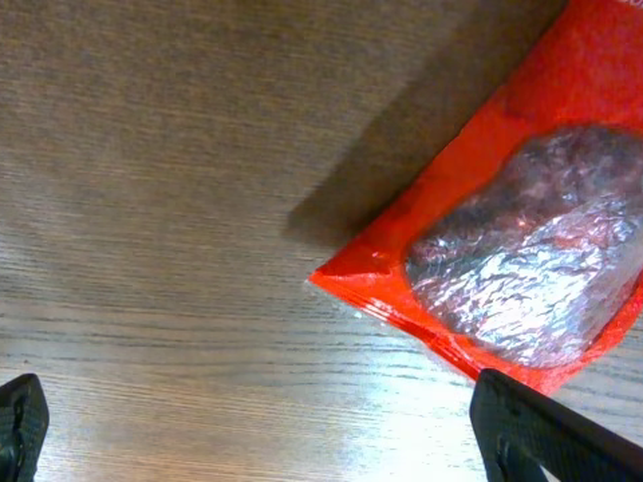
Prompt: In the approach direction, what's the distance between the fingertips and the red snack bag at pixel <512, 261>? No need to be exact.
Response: Roughly 0.04 m

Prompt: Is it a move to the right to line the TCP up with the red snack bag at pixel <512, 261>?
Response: Yes

